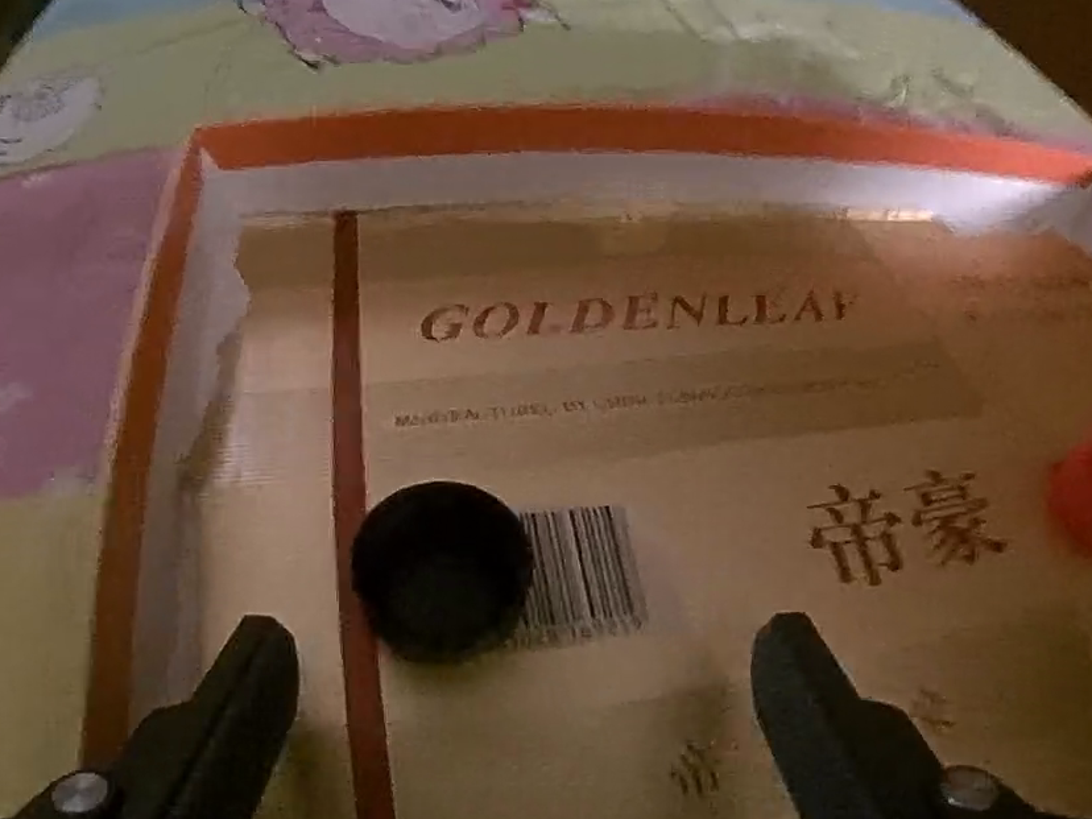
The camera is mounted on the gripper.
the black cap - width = 29 millimeters
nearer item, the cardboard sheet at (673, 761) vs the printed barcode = the cardboard sheet
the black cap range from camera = 133 millimeters
